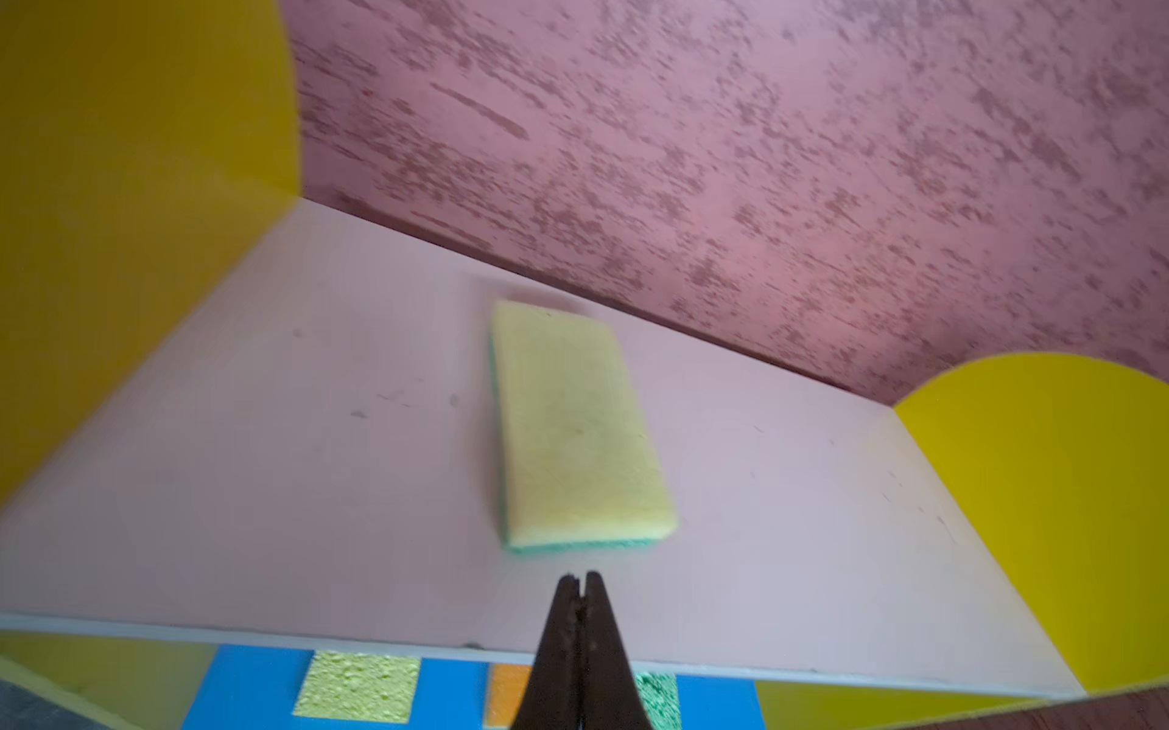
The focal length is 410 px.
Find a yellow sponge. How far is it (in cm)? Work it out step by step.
Pixel: (575, 424)
Edge pixels: (575, 314), (591, 547)
Span in pixels = sqrt((591 - 575)^2 + (547 - 314)^2) = 234 px
Actual span: about 11.3 cm
Depth = focal length * actual span / span in pixels = 410 * 11.3 / 234 = 19.8 cm
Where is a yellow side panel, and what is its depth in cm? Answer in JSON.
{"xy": [126, 189], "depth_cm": 12.0}
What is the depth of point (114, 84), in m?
0.108
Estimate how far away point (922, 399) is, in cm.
35.7
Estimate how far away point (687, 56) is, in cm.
24.5
